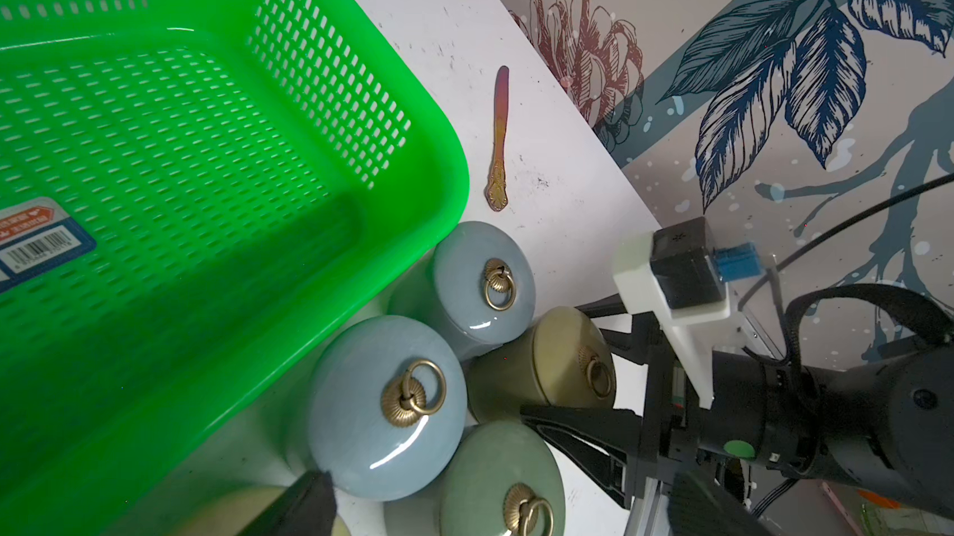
[request] Which direction, left or right, aligns the end effector with the green canister located at column 554, row 367?
[reply] Right.
[request] Which direction, left or right, aligns the end effector with the tea canister located at column 479, row 530?
[reply] Left.
[request] Which direction, left or right, aligns the end effector with the basket located at column 222, row 164?
[reply] Left.
[request] Along the approach direction, how far is the basket located at column 222, row 164 past the fingertips?
[reply] 0.20 m.
[request] If the end effector travels 0.1 m straight along where it's pointed, does it stop short of the tea canister located at column 479, row 530?
[reply] No.
[request] For the gripper to line up with the basket located at column 222, row 164, what vertical move in the gripper's frame is needed?
[reply] Up: 0.03 m.
